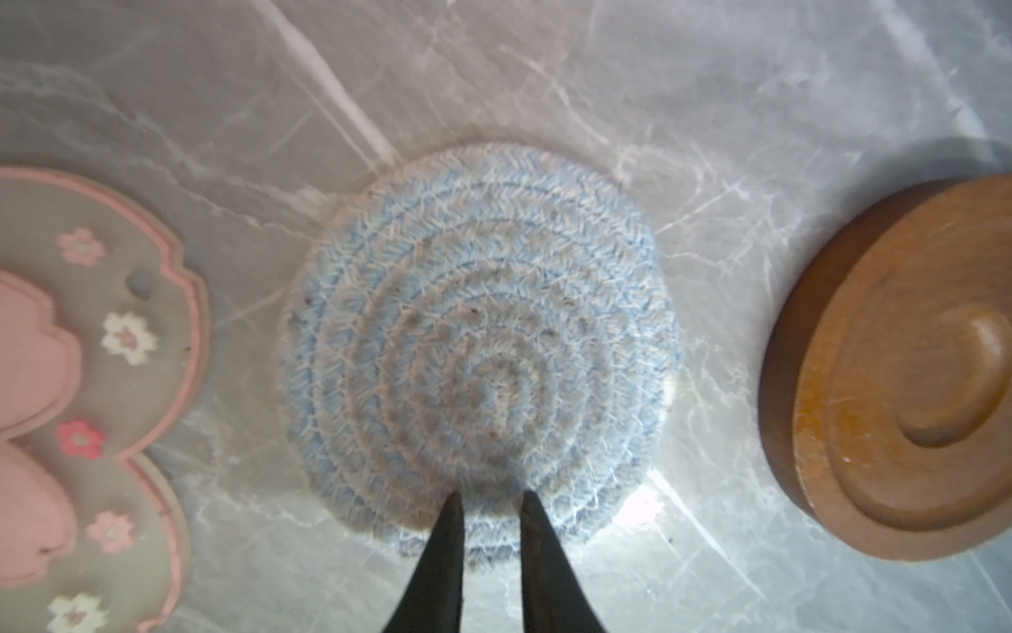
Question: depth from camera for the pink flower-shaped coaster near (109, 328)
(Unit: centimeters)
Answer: 8.4 centimeters

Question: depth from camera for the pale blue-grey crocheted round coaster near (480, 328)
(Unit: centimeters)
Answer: 9.0 centimeters

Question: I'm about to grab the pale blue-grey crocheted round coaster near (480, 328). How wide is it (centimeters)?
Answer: 10.7 centimeters

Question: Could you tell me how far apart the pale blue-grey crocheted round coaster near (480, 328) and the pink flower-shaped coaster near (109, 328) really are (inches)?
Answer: 3.5 inches

